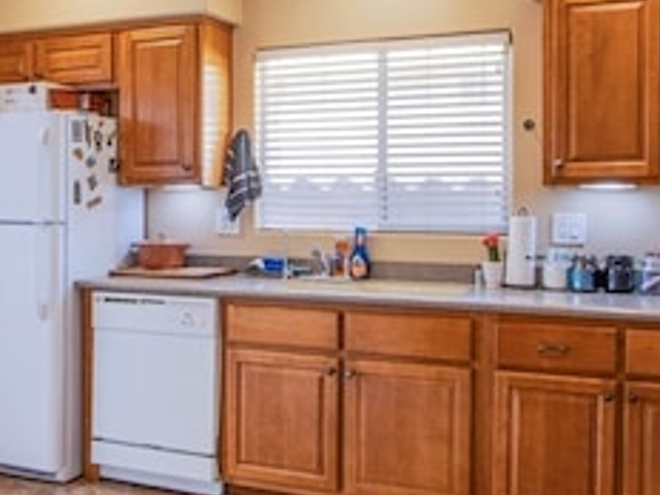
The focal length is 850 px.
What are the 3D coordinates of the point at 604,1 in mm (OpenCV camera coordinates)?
(1026, -941, 3296)

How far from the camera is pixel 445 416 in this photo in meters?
3.27

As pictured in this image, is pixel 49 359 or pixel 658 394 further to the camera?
pixel 49 359

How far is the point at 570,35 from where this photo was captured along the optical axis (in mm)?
3340

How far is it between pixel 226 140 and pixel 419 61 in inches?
39.4

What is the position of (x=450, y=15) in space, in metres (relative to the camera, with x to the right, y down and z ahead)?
(0.53, -1.05, 3.84)

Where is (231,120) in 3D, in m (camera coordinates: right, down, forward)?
(-0.50, -0.64, 4.19)

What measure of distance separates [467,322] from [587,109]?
943 millimetres

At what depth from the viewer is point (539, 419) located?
315cm

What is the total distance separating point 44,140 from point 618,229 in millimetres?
2470

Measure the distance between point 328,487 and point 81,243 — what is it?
1536 millimetres

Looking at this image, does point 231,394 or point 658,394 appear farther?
point 231,394

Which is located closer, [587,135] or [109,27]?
[587,135]

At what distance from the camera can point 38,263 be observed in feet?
12.0

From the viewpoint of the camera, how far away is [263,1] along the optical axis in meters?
4.12

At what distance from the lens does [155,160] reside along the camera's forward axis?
3.98 m

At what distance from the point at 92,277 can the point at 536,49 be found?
2.23 metres

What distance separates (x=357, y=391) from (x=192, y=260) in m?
1.31

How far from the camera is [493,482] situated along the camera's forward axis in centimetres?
321

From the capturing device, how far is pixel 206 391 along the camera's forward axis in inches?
141

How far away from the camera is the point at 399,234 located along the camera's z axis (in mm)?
3968
